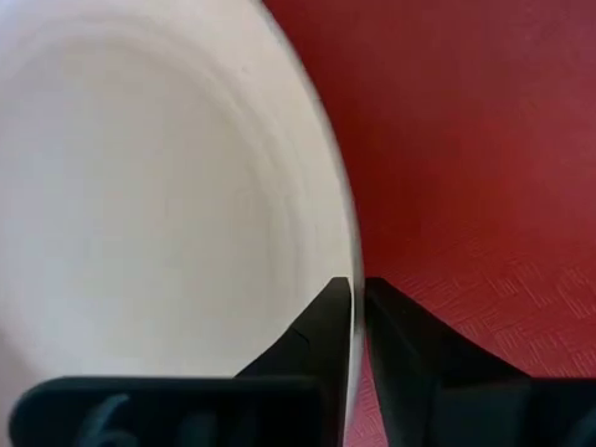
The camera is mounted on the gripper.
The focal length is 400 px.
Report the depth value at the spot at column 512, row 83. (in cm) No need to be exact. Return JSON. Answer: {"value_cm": 12}
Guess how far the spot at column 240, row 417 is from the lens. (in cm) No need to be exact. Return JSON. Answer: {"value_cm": 4}
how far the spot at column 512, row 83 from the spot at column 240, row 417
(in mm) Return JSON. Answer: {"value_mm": 121}
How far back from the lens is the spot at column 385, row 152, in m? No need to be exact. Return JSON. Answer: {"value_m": 0.13}
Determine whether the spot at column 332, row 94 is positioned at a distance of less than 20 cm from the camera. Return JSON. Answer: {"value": true}
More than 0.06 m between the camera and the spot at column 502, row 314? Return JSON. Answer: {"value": true}
